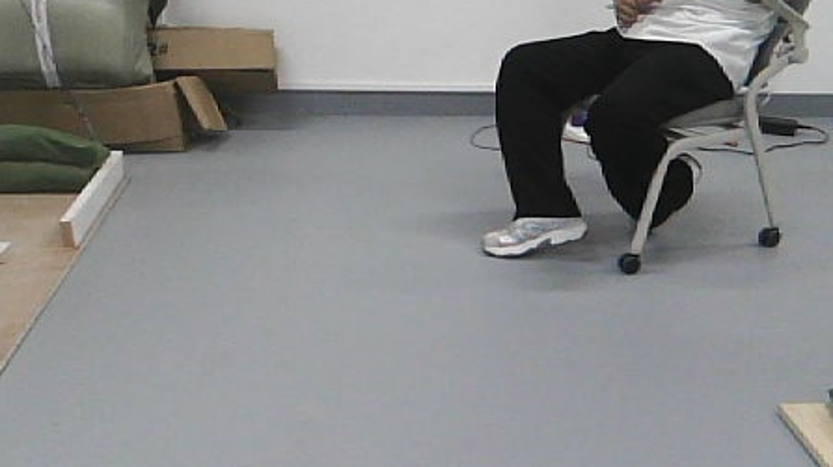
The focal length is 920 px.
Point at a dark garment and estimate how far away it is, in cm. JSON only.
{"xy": [645, 84], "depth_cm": 229.6}
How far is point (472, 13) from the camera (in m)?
3.736
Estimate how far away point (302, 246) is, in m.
2.604
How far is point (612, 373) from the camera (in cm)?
199.7
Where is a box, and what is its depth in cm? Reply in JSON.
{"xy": [161, 114], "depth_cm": 329.0}
